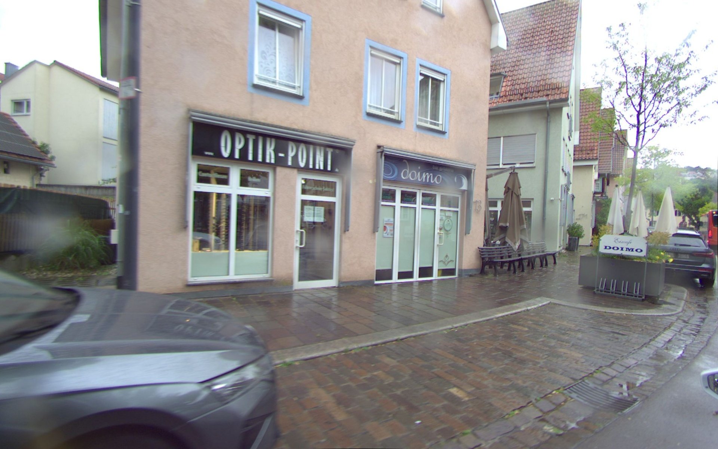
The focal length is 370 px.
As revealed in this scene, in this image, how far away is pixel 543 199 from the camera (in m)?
16.1

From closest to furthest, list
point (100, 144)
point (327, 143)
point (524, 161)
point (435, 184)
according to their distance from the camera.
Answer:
1. point (327, 143)
2. point (435, 184)
3. point (524, 161)
4. point (100, 144)

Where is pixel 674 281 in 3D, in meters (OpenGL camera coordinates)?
(8.35, -1.40, -9.83)

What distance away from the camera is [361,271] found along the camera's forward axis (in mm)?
8132

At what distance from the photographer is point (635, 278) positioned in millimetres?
7999

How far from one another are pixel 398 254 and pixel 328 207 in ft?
6.91

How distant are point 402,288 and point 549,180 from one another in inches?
417

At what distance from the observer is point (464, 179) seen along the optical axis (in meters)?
9.96

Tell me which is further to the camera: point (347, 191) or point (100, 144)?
point (100, 144)

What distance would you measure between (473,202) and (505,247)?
2113 mm

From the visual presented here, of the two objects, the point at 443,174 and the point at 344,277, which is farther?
the point at 443,174

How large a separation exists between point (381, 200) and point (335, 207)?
4.17ft

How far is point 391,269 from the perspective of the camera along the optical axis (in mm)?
8802

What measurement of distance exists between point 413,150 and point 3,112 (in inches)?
1085

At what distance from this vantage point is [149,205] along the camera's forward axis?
574 centimetres

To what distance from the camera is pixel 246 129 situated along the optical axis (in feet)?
21.3

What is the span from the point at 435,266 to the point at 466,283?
115 centimetres

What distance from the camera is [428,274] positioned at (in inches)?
374

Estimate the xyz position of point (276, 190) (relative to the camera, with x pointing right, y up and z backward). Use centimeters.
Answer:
(-160, 66, -688)

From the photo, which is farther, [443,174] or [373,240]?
[443,174]

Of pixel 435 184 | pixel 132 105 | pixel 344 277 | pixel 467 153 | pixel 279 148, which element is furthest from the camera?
pixel 467 153

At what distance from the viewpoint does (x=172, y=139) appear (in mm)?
5856

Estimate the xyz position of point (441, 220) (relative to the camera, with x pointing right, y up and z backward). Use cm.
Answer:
(212, 16, -979)
